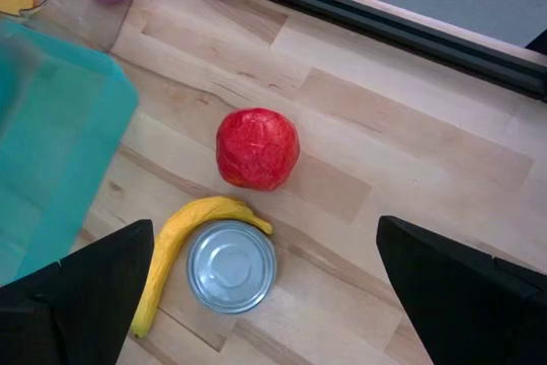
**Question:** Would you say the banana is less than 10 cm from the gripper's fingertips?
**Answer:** Nope.

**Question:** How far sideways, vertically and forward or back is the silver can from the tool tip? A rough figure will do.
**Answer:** Left by 2 cm, down by 12 cm and forward by 17 cm.

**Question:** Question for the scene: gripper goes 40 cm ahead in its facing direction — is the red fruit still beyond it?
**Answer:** Nope.

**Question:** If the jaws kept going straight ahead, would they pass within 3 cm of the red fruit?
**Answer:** Yep.

